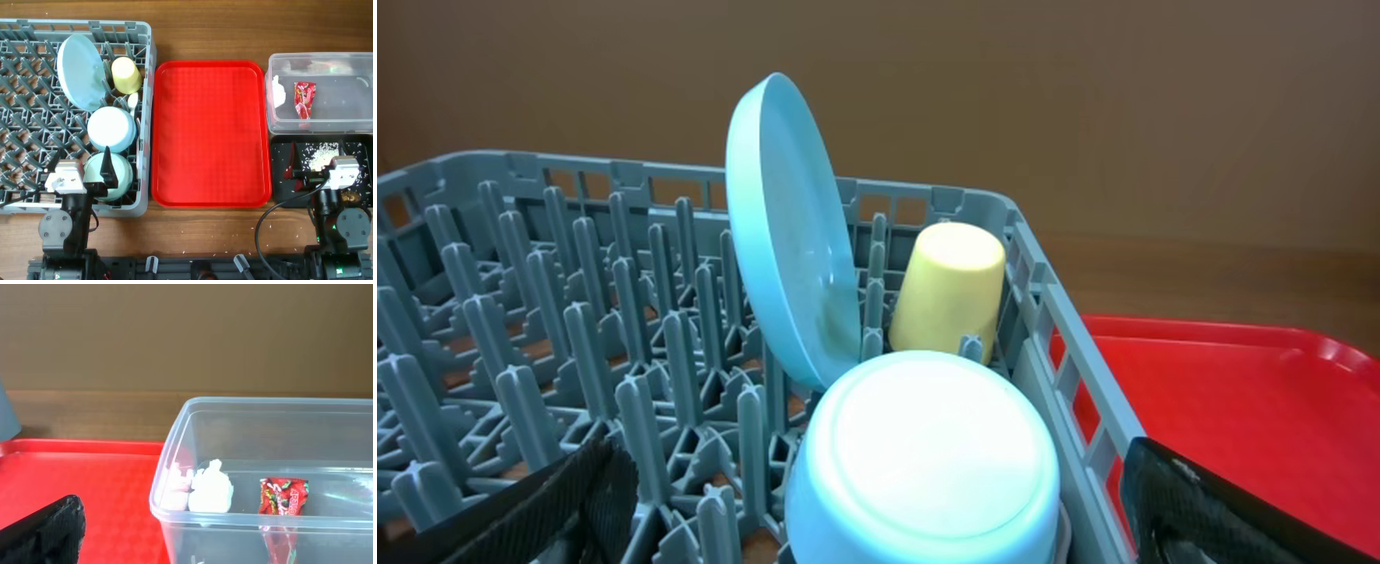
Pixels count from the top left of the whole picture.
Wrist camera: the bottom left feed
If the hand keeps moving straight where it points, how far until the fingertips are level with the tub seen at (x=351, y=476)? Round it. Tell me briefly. Roughly 0.24 meters.
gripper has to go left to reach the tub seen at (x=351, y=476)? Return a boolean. false
